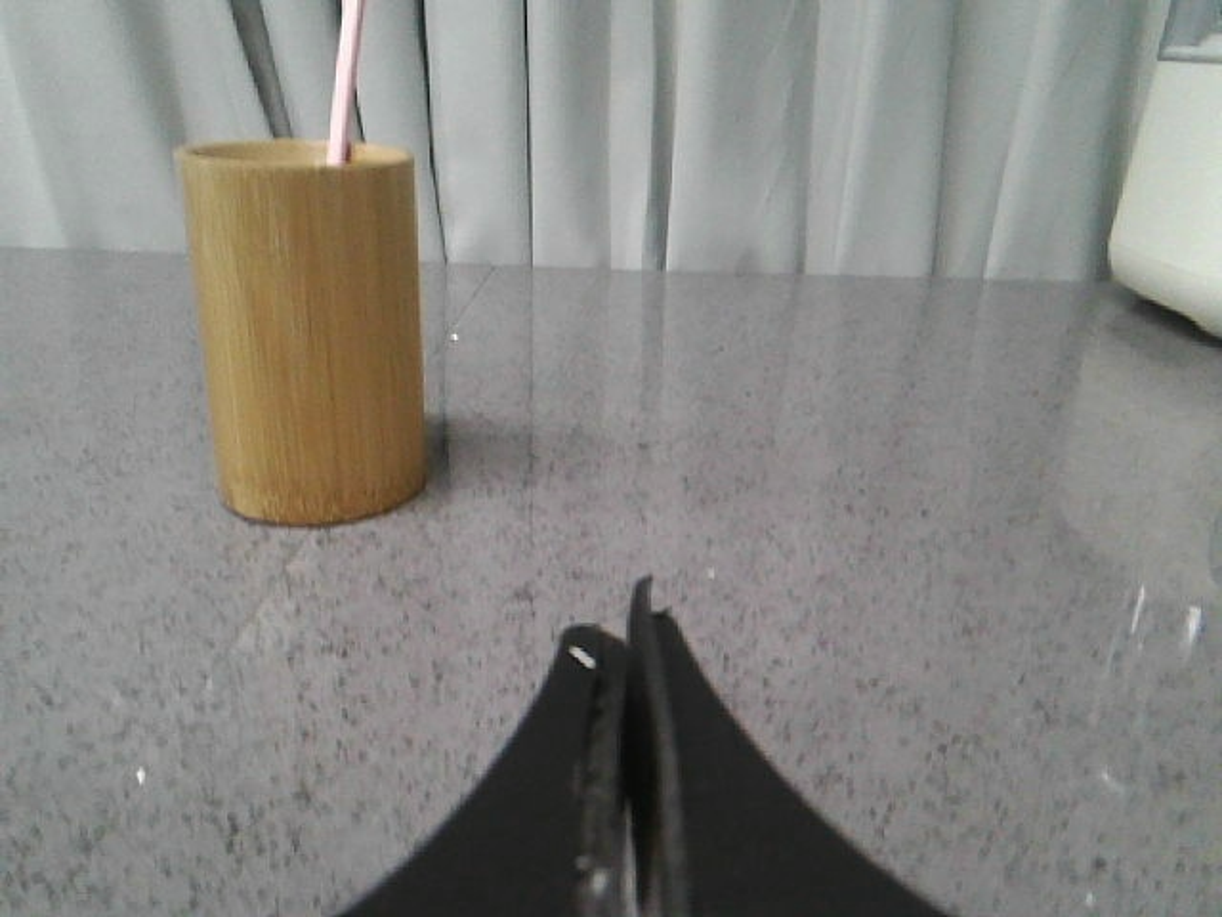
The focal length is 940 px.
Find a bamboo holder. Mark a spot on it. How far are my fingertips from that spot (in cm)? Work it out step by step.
Where the fingertips would meet: at (629, 694), depth: about 11.7 cm
Bamboo holder: at (312, 329), depth: about 32.5 cm
Ahead = object depth - fingertip depth = 32.5 - 11.7 = 20.8 cm
Right of the fingertips: about -10.4 cm
Down from the fingertips: about -6.9 cm
Distance = sqrt(ahead^2 + right^2 + down^2) = sqrt(20.8^2 + (-10.4)^2 + (-6.9)^2) = 24.3 cm
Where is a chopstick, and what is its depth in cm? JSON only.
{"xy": [344, 81], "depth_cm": 35.6}
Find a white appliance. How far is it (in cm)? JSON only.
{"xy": [1175, 182], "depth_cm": 59.3}
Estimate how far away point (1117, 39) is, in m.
0.667
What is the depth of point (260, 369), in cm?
33.0
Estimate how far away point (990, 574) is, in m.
0.334
